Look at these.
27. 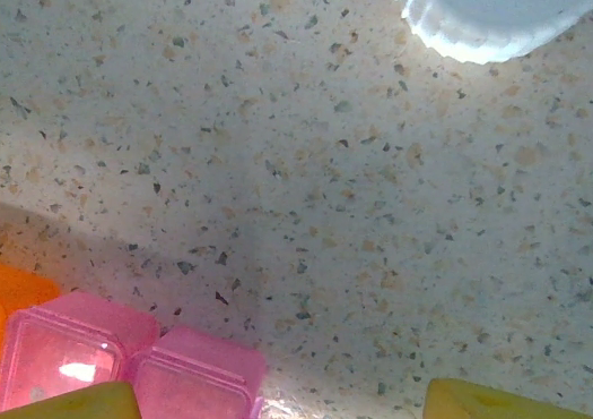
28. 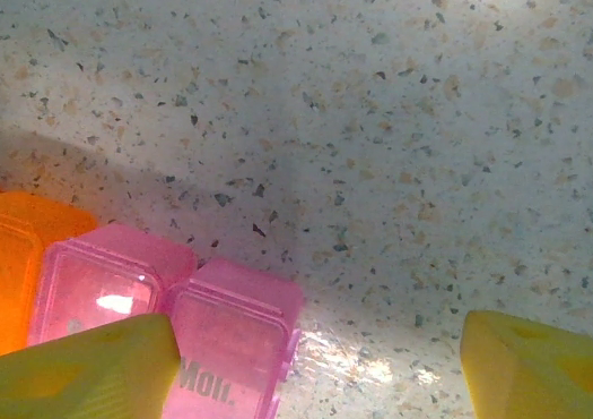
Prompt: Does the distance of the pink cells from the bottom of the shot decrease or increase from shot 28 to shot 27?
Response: decrease

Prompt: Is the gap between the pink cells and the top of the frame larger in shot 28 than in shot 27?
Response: no

